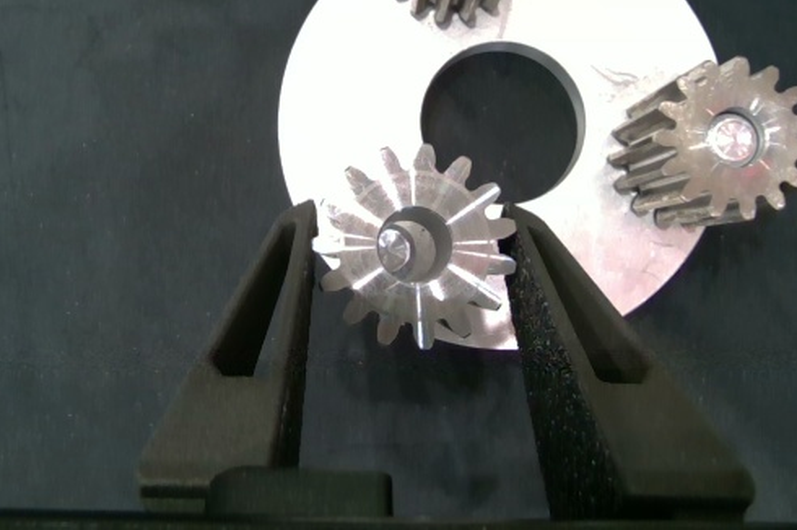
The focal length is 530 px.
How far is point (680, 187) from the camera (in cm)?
13.4
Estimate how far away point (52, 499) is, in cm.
16.1
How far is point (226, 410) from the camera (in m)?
0.07
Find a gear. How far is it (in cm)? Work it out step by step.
Position in the image: (711, 132)
Edge pixels: (702, 66), (726, 222)
Apparent size = √((726 − 702)² + (222 − 66)²) = 158 px
Actual size ≈ 4.0 cm
Depth = focal length × actual size ÷ apparent size = 530 × 4.0 ÷ 158 = 13.4 cm
